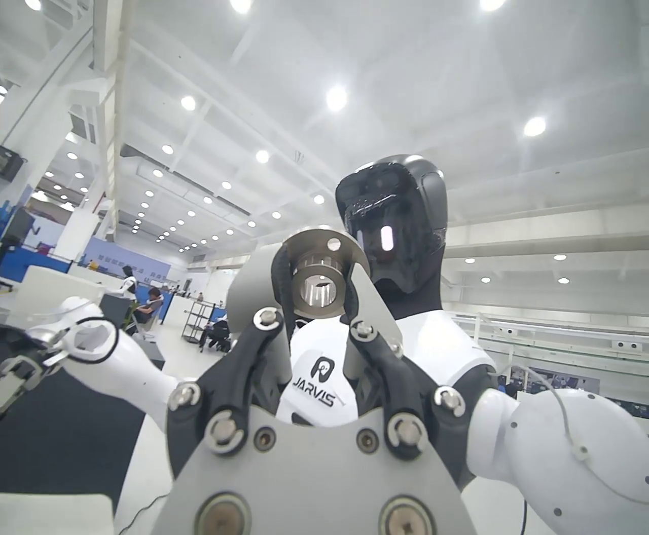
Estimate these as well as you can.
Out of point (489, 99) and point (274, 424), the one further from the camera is point (489, 99).
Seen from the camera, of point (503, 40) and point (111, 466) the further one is point (503, 40).
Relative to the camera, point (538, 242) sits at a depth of fourteen feet.
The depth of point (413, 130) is thirteen feet.
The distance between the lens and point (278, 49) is eleven feet.
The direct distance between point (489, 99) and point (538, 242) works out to nine feet.
